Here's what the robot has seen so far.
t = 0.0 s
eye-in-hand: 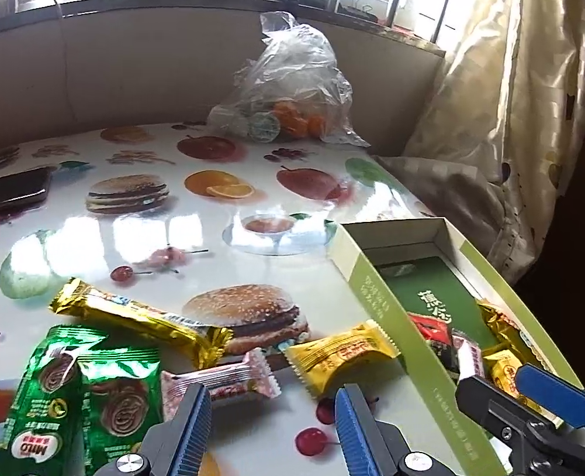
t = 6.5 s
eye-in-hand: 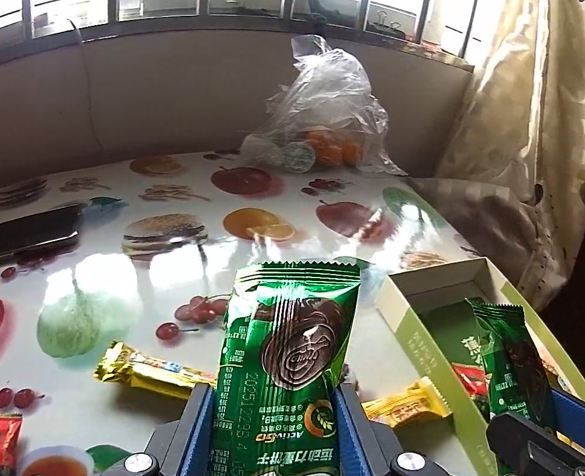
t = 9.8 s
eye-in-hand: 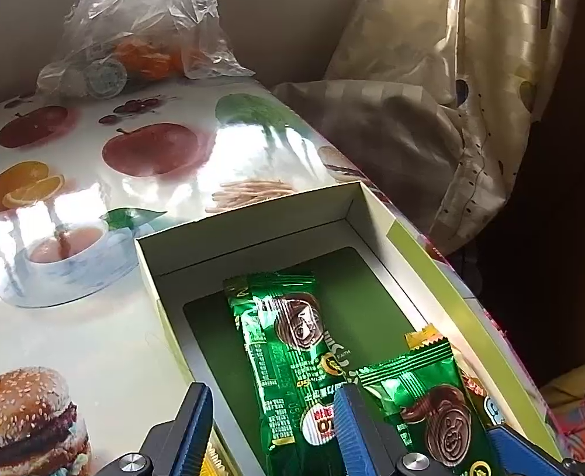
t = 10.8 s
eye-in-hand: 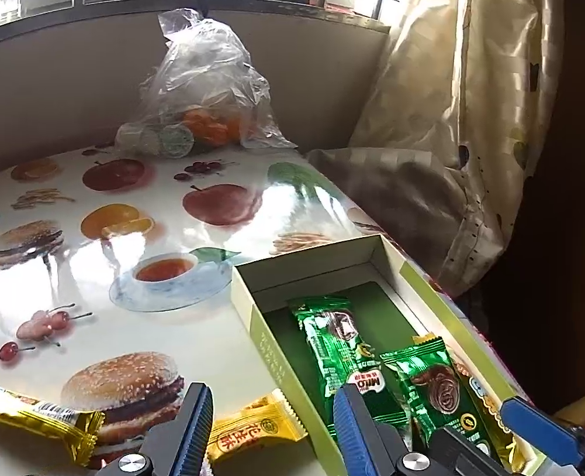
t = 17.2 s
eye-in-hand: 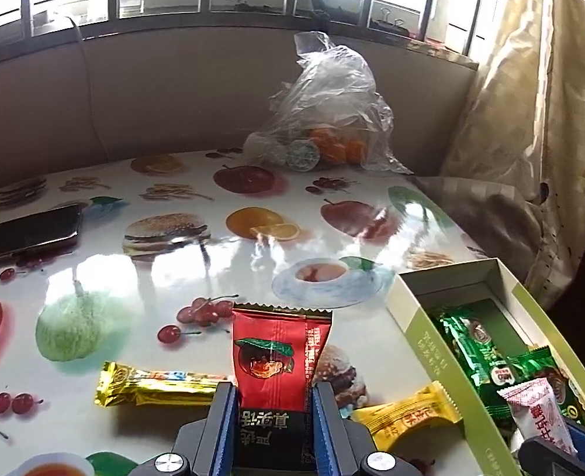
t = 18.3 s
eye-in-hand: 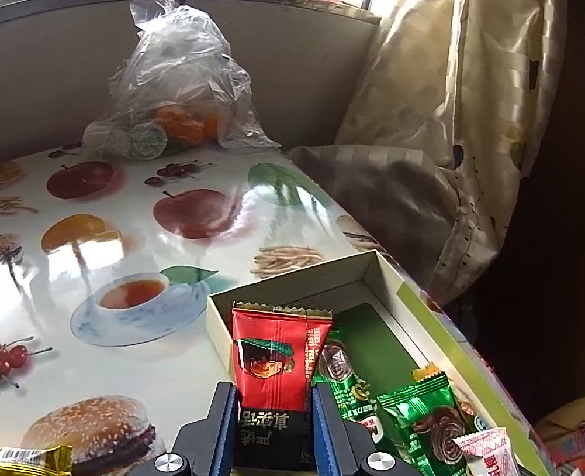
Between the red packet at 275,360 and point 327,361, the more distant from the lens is point 327,361.
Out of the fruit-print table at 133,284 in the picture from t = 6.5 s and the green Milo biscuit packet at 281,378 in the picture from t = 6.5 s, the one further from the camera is the fruit-print table.
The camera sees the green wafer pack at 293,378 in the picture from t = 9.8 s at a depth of 14.7 cm.
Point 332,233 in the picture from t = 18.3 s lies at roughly 35.8 cm from the camera.
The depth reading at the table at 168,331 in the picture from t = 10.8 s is 25.0 cm.
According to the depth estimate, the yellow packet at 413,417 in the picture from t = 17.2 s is 20.8 cm from the camera.
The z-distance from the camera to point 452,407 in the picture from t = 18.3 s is 19.3 cm.
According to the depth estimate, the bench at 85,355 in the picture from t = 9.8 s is 15.6 cm from the camera.
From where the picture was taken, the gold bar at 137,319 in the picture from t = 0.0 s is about 21.1 cm away.
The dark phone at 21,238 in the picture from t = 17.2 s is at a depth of 31.9 cm.
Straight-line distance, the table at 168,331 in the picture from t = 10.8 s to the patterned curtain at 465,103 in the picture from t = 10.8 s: 58.4 cm.
